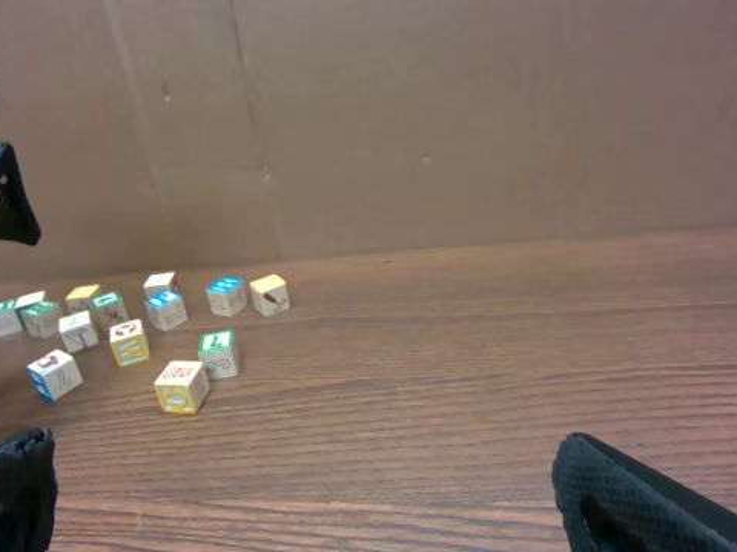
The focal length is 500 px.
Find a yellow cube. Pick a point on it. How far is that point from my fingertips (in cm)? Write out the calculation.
Where the fingertips would meet: at (315, 456), depth ≈ 9.5 cm
Yellow cube: at (128, 338), depth ≈ 47.1 cm
Ahead = object depth - fingertip depth = 47.1 - 9.5 = 37.6 cm
Right of the fingertips ≈ -17.8 cm
Down from the fingertips ≈ 2.6 cm
Straight-line distance = sqrt(ahead^2 + right^2 + down^2) = sqrt(37.6^2 + (-17.8)^2 + 2.6^2) = 41.7 cm
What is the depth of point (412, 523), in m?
0.284
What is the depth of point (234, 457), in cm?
35.1
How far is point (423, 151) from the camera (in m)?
0.573
